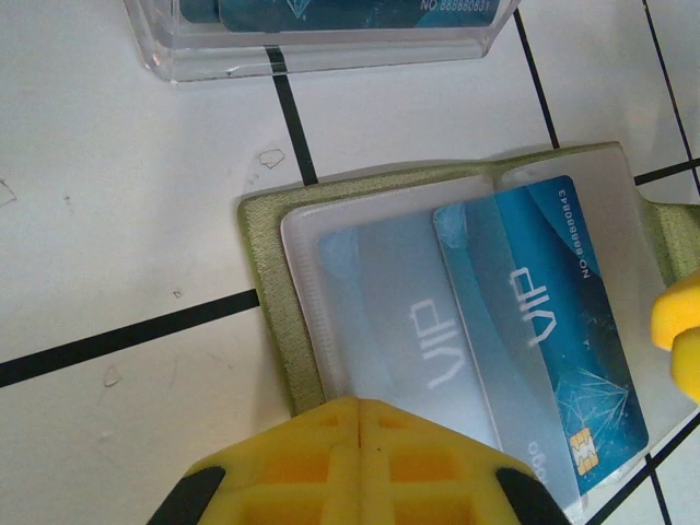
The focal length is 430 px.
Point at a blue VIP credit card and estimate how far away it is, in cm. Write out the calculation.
Pixel: (516, 246)
Endpoints: (500, 192), (589, 489)
Span in pixels = √((589 − 500)² + (489 − 192)²) = 310 px
Physical span ≈ 8.4 cm
Distance = focal length × physical span / span in pixels = 430 × 8.4 / 310 = 11.7 cm
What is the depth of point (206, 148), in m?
0.09
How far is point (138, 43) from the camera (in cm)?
8.9
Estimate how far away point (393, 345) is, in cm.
9.7
